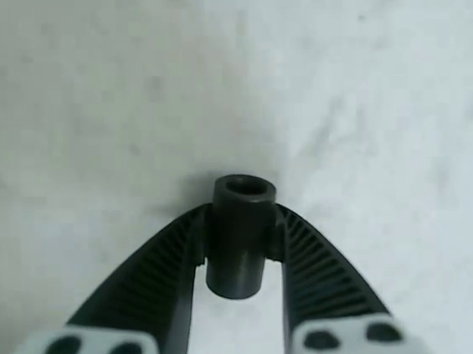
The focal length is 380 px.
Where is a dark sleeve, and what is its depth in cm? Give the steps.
Pixel: (243, 242)
Edges: (233, 299), (247, 175)
Size in pixels = √((247 − 233)² + (299 − 175)²) = 125 px
Real size ≈ 4.2 cm
Depth = focal length × real size / size in pixels = 380 × 4.2 / 125 = 12.8 cm
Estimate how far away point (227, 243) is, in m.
0.123
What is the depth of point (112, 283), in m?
0.095
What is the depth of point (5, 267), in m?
0.148
